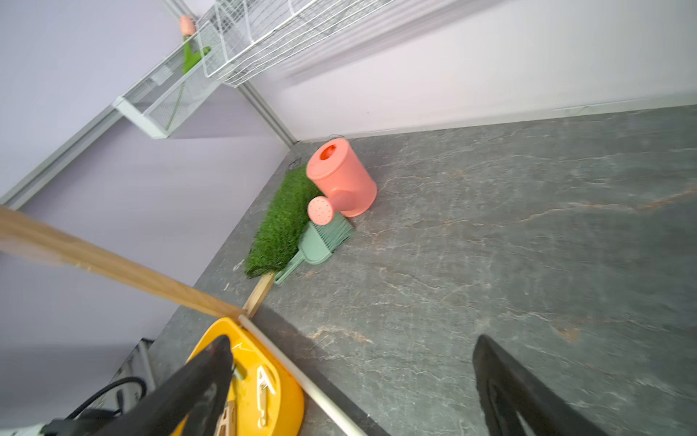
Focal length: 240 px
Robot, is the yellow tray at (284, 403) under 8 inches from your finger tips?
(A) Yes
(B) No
B
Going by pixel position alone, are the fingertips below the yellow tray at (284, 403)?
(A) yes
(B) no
B
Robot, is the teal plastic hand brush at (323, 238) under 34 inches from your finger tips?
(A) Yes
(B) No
A
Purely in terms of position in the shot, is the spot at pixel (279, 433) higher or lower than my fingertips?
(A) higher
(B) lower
B
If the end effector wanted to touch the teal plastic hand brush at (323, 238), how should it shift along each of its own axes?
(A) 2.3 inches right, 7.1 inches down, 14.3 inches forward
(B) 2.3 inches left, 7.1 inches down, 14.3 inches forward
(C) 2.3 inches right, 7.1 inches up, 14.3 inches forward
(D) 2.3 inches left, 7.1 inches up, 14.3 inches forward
B
